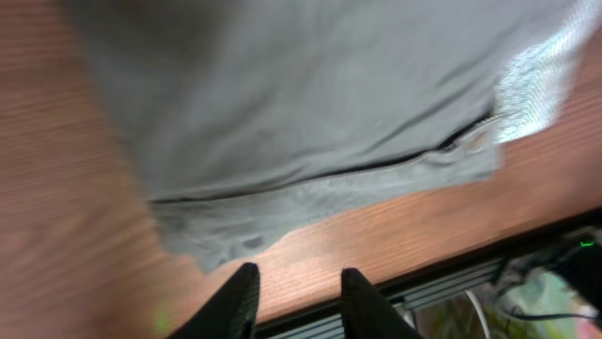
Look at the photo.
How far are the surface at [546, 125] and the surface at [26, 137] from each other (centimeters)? roughly 38.5 centimeters
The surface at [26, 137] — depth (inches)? Roughly 6.3 inches from the viewpoint.
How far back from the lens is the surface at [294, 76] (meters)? About 0.182 meters.
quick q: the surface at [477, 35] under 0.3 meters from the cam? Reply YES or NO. YES.
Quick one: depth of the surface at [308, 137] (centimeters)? Around 21.0 centimeters.
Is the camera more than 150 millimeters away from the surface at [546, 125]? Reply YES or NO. YES.
